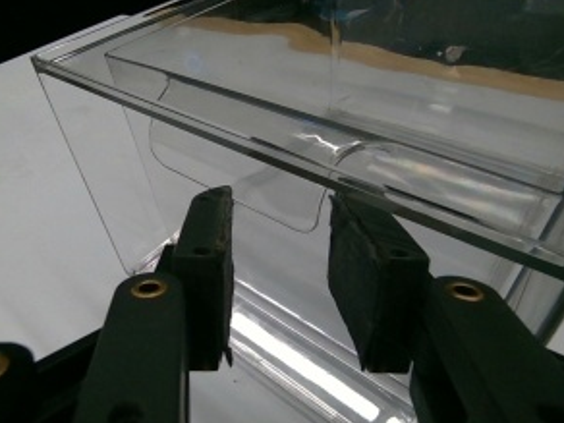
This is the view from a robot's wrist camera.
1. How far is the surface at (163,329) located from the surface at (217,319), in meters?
roughly 0.017 meters
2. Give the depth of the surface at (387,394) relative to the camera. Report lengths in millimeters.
roughly 163 millimeters
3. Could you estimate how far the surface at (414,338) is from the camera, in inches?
roughly 3.0 inches
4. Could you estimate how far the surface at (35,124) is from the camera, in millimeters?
roughly 330 millimeters
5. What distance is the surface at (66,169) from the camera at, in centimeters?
roughly 28.2 centimeters
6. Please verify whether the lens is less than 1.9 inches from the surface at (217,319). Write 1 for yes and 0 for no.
0
